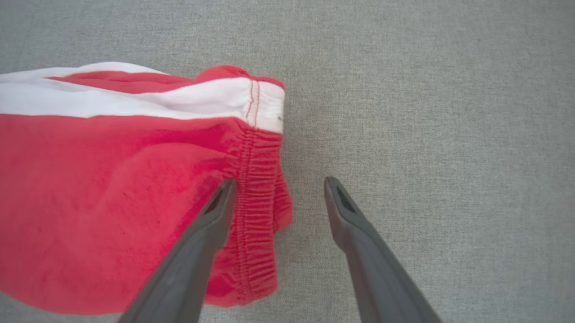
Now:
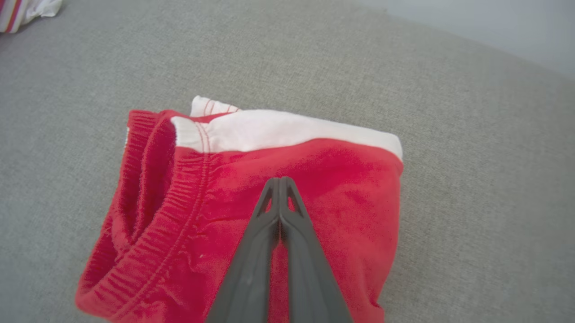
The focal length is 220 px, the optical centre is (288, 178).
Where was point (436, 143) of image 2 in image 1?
[191, 27]
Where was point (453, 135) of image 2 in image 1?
[206, 13]
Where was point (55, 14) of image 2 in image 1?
out of view
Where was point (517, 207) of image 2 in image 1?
[274, 55]
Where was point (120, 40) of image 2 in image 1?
out of view
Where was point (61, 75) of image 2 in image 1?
out of view
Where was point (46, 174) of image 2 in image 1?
out of view
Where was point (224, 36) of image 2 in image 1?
out of view
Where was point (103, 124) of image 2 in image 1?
out of view
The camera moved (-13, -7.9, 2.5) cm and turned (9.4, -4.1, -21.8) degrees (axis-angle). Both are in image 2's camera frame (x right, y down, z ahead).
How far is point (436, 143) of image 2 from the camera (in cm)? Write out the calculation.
Match in image 1: (191, 27)
Lens distortion: small
Corrected for the turn = (191, 27) rotated by (-9.4, 4.1, 21.8) degrees = (266, 58)
Shift in x = 266 - 436 = -170 px
Pixels from centre = 266 - 288 = -22 px
Depth = (focal length * move right - pixels from centre * move ahead) / shift = (220 * (-13) - (-22) * 2.5) / (-170) = (-2860 - (-55)) / (-170) = -2805 / (-170) = 16.5 cm
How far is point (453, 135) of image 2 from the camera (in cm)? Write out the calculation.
Match in image 1: (206, 13)
Lens distortion: small
Corrected for the turn = (206, 13) rotated by (-9.4, 4.1, 21.8) degrees = (283, 52)
Shift in x = 283 - 453 = -170 px
Pixels from centre = 283 - 288 = -5 px
Depth = (focal length * move right - pixels from centre * move ahead) / shift = (220 * (-13) - (-5) * 2.5) / (-170) = (-2860 - (-12.5)) / (-170) = -2847.5 / (-170) = 16.8 cm
